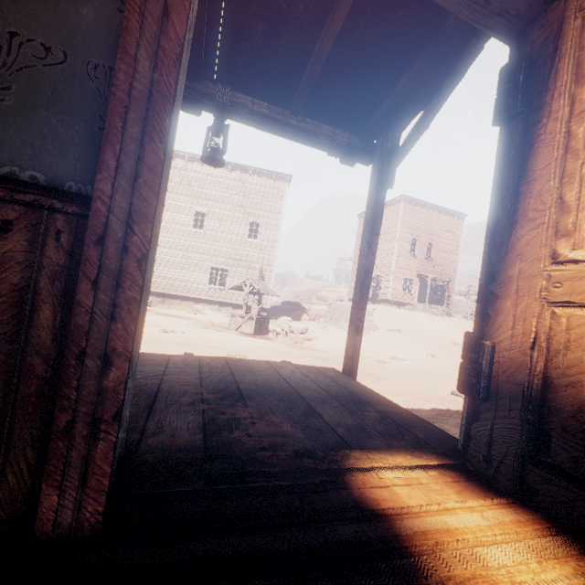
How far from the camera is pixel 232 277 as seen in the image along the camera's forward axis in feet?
71.3

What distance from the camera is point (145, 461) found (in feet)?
3.29

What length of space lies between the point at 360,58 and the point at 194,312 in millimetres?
17629

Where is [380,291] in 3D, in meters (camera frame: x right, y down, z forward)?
(8.94, -0.14, 29.64)

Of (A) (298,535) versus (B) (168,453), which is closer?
(A) (298,535)

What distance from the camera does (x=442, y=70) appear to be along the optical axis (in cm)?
245

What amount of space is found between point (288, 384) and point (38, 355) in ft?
5.90

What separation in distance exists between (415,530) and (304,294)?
59.0 m

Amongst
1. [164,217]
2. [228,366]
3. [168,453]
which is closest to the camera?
[168,453]

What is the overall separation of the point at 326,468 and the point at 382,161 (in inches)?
117

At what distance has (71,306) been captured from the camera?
0.75m

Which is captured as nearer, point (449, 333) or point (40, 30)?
point (40, 30)

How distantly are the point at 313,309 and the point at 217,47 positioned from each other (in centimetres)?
2409

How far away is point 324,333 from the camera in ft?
59.9

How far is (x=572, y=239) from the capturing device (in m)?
1.14

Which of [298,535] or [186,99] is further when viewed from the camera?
[186,99]

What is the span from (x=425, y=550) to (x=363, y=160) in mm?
3466

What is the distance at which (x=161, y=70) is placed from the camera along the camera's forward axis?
0.76 metres

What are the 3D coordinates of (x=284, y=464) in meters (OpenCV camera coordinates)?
(-0.03, 0.65, 1.11)

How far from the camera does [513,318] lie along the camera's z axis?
4.25 ft

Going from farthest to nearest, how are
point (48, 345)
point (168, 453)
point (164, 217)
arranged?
point (164, 217) > point (168, 453) > point (48, 345)

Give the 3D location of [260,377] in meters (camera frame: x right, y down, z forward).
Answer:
(-0.26, 0.70, 2.39)

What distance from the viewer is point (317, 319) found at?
25875 millimetres
